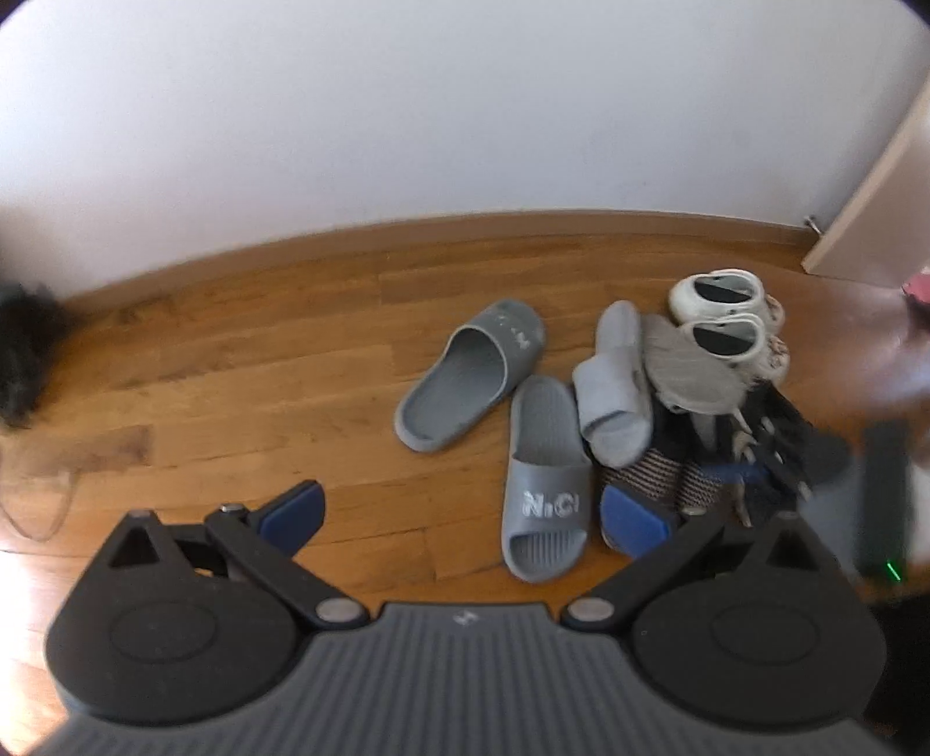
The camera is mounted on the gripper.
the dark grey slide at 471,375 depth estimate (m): 0.485
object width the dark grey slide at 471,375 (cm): 8.7
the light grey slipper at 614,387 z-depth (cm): 43.1
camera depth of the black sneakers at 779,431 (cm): 44.1
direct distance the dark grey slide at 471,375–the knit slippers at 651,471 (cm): 23.1
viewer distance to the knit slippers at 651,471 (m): 0.410
